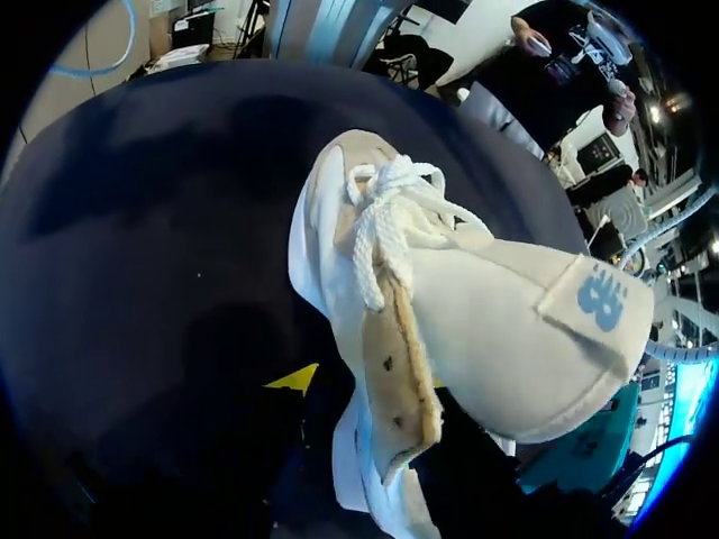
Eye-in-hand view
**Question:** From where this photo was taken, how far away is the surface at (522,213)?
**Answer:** Approx. 12.3 in

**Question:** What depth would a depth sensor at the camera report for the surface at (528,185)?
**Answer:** Approx. 14.5 in

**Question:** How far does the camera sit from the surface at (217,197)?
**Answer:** Approx. 6.2 in

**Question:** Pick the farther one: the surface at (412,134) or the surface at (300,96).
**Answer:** The surface at (412,134)

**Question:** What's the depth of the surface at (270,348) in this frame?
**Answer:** Approx. 5.6 in

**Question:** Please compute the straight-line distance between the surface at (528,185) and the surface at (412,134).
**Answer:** Approx. 11.7 in

